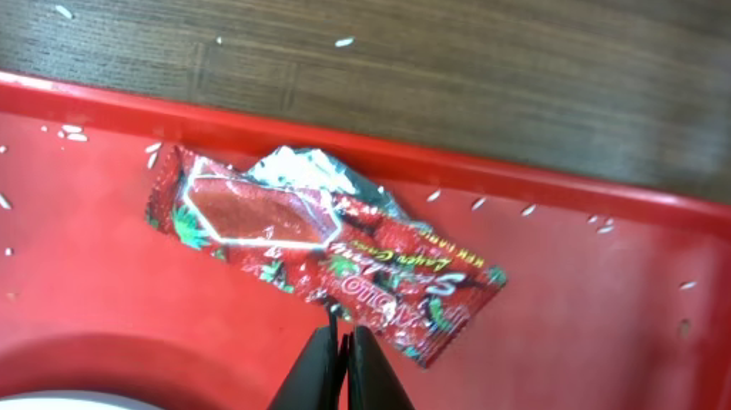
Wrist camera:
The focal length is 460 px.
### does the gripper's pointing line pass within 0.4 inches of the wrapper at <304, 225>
no

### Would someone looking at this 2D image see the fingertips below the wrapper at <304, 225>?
yes

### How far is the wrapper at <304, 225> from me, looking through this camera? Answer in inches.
6.8

